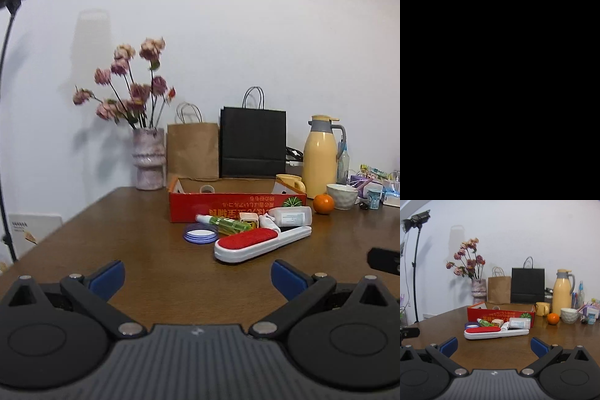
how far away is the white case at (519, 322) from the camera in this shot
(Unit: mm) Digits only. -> 433
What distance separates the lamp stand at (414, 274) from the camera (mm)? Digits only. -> 854
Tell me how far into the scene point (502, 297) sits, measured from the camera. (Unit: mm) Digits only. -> 927
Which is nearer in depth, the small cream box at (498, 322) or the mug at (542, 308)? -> small cream box
